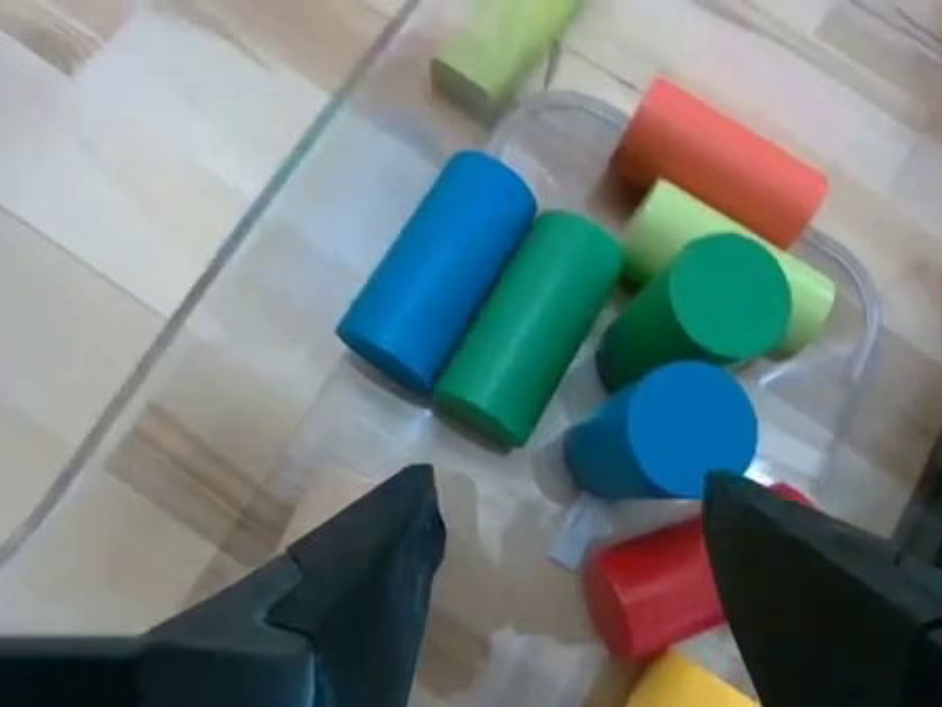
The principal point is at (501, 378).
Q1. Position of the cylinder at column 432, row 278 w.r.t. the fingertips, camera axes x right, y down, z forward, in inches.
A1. -1.3, -1.7, 2.8

